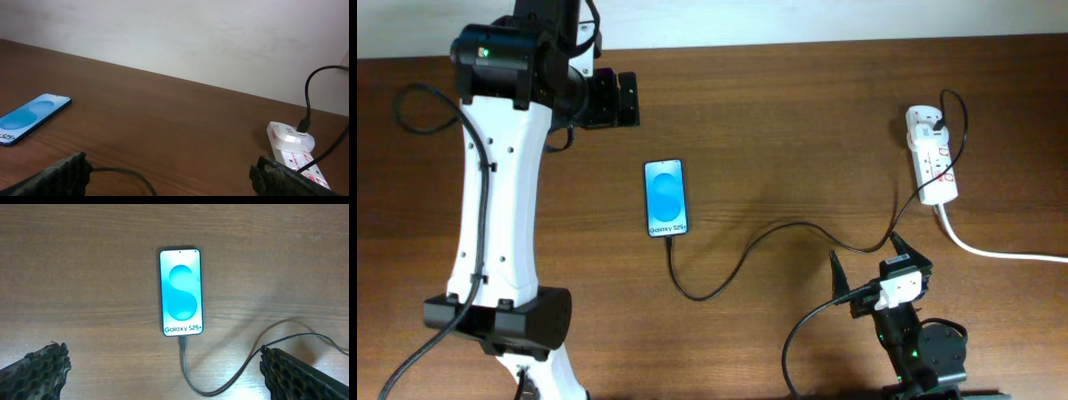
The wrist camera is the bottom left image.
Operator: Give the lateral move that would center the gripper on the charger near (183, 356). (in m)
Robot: 0.026 meters to the right
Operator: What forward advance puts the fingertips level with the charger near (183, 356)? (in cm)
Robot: 23.1 centimeters
